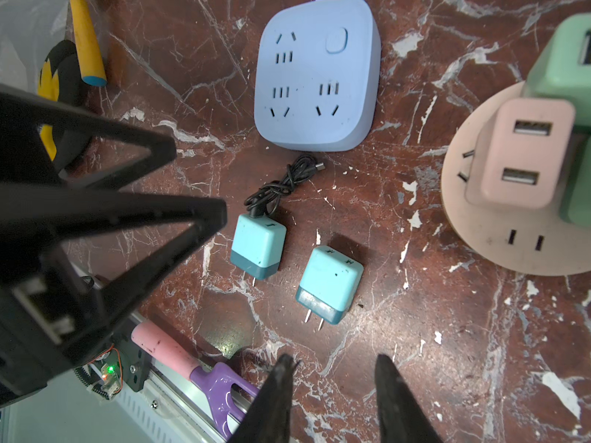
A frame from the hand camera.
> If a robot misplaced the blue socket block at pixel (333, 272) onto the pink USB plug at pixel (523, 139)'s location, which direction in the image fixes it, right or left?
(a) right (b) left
(b) left
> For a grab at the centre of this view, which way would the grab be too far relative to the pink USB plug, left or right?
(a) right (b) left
(b) left
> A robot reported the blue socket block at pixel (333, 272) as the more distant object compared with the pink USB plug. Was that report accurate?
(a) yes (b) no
(a) yes
